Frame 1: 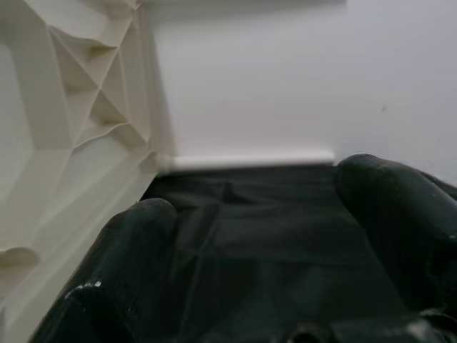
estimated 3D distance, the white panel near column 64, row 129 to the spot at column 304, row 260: 296 millimeters.
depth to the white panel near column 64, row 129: 246 millimeters.
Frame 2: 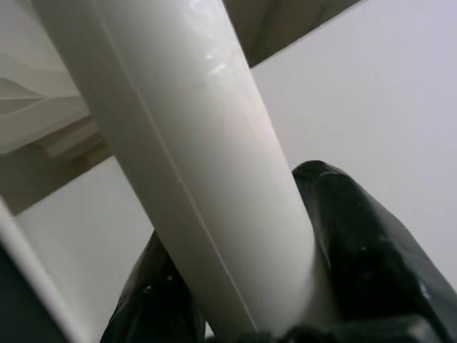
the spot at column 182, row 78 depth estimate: 62 millimeters.
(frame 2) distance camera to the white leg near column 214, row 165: 56 millimeters.
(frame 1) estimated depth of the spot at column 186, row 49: 556 millimeters.
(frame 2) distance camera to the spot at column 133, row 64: 63 millimeters.
